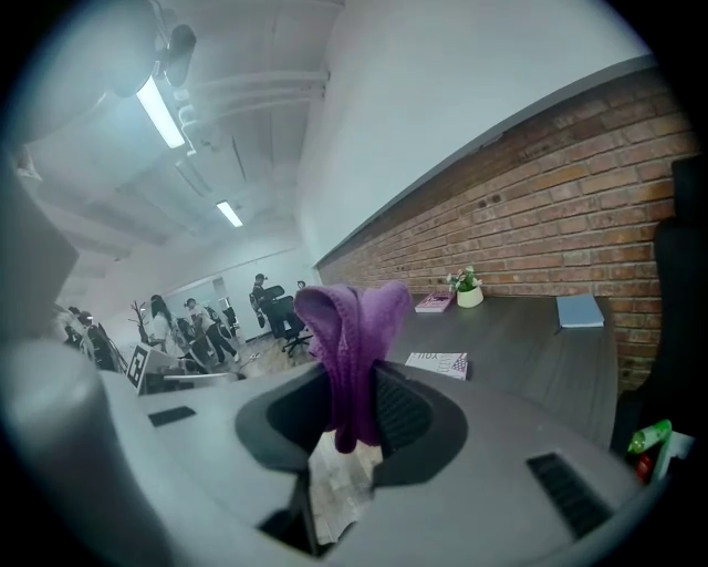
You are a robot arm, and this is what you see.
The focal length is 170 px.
For the spot at [232, 207] and the spot at [239, 237], whose distance to the camera is larger?
=> the spot at [239, 237]
How far is the spot at [239, 237] located from the spot at [209, 237]?
=> 86 centimeters
depth of the spot at [413, 389]
=> 7 centimeters
